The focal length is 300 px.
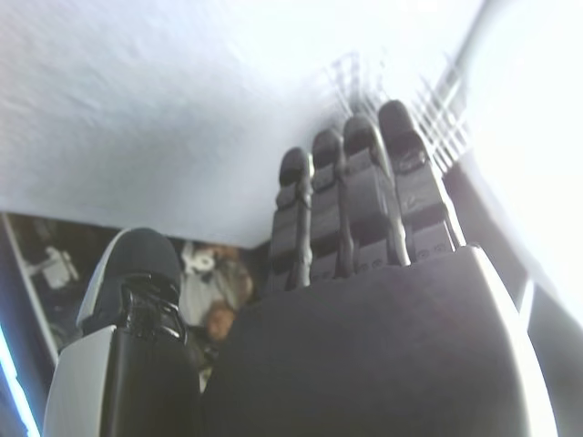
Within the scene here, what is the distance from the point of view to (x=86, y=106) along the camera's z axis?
0.785 feet

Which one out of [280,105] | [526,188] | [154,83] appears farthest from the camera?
[526,188]

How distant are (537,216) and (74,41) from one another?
691mm

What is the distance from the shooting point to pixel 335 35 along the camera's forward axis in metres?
0.32

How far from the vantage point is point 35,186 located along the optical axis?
28.2cm

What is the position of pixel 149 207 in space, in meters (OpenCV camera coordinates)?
(-0.232, -0.036, 0.430)

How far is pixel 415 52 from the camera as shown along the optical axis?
17.30 inches

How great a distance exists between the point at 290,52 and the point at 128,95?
0.520 feet

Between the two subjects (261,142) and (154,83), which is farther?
(261,142)

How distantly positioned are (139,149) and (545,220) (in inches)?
25.96

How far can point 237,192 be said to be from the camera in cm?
54.1

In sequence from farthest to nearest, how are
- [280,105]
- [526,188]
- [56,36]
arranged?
[526,188], [280,105], [56,36]

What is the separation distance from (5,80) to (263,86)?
0.21 m

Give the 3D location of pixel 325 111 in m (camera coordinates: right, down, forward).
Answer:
(0.021, -0.183, 0.454)

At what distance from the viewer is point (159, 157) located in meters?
0.34

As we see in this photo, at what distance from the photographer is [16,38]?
173 mm

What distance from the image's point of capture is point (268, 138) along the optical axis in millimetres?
432

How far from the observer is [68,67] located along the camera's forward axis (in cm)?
20.6

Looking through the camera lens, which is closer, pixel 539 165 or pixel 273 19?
pixel 273 19

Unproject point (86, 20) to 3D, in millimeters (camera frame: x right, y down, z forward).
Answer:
(-144, -136, 186)

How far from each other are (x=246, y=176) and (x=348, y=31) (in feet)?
0.86

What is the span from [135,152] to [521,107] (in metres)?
0.56

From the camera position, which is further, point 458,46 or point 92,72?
point 458,46
